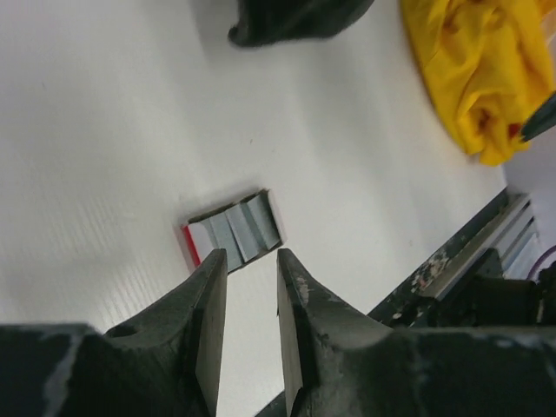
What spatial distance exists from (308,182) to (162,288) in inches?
5.66

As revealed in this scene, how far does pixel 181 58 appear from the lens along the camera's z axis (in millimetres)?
232

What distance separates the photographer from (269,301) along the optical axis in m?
0.262

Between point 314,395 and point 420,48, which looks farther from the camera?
point 420,48

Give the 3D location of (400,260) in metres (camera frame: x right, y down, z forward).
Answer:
(0.121, 0.052, 0.380)

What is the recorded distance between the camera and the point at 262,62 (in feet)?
0.914

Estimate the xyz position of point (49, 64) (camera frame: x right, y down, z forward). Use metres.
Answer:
(-0.115, -0.072, 0.180)

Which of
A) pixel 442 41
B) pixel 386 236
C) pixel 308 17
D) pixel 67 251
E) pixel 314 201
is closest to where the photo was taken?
pixel 67 251

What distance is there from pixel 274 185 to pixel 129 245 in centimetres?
11.5

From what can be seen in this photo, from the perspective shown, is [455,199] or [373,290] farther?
[455,199]

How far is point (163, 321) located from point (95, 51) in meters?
0.177

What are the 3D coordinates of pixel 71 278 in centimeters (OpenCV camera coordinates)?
(-10.2, 3.5, 17.8)

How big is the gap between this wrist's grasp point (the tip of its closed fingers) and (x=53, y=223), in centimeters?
10.2

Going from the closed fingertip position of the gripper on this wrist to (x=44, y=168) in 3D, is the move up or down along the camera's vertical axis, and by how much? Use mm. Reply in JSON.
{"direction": "up", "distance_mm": 39}

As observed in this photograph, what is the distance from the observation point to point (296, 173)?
0.957ft

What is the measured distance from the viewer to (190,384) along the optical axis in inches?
2.69

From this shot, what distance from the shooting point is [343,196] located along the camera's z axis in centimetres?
32.8

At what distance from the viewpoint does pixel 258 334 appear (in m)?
0.253

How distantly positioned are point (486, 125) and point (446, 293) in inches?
8.24

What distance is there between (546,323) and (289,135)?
30.8 centimetres

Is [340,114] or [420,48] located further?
[420,48]

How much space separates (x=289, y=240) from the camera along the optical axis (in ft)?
0.918

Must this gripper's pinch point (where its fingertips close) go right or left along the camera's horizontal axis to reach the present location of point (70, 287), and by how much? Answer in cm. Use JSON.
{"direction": "left", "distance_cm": 9.1}

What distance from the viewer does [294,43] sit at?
304 millimetres

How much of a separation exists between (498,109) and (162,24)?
377 mm

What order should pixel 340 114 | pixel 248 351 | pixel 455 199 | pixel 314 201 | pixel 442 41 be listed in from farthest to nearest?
pixel 455 199 > pixel 442 41 > pixel 340 114 > pixel 314 201 > pixel 248 351

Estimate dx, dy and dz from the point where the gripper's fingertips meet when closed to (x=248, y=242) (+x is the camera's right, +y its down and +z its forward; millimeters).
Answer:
(-9, 3, 97)
